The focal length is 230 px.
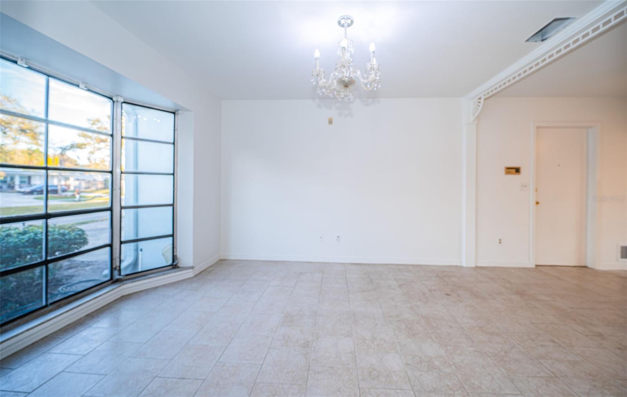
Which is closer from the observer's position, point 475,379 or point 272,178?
point 475,379

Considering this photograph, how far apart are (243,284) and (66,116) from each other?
2.63 metres

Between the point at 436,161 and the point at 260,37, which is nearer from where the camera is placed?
the point at 260,37

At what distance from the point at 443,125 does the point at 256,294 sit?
3.96 m

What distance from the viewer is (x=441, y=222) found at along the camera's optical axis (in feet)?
13.3

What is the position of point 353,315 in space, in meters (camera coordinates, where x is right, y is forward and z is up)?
(0.41, 2.41, -1.20)

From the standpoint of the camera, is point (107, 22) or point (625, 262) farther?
point (625, 262)

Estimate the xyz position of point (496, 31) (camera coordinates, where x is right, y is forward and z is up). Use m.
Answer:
(1.75, 2.25, 1.60)

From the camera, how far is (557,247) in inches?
157

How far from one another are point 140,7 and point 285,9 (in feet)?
4.08

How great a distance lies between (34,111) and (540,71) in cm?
557

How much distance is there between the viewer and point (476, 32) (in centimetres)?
228

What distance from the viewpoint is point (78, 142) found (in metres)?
2.48

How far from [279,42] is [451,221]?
3.75 metres

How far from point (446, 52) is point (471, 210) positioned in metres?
2.53

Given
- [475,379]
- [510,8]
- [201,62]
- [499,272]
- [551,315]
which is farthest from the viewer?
[499,272]

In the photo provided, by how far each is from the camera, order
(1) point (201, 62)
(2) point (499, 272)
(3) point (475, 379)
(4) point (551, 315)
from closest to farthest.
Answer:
(3) point (475, 379) < (4) point (551, 315) < (1) point (201, 62) < (2) point (499, 272)

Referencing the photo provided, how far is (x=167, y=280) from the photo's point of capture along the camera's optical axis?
3.18m

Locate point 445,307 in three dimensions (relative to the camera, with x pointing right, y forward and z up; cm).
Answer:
(145, 257, -119)

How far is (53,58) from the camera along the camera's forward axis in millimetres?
1930

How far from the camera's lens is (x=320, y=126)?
4.14 metres

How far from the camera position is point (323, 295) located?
9.43 feet

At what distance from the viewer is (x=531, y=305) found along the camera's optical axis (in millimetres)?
2621
